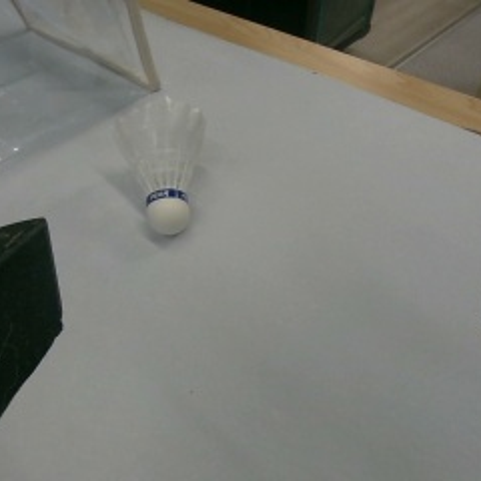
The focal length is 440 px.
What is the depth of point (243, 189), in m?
0.303
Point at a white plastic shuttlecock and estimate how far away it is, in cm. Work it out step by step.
Location: (161, 125)
Edges: (160, 97), (160, 231)
Size in pixels = 231 - 97 = 134 px
Real size ≈ 8.3 cm
Distance from the camera = focal length × real size / size in pixels = 440 × 8.3 / 134 = 27.3 cm
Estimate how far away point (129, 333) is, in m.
0.226
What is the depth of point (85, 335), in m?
0.225
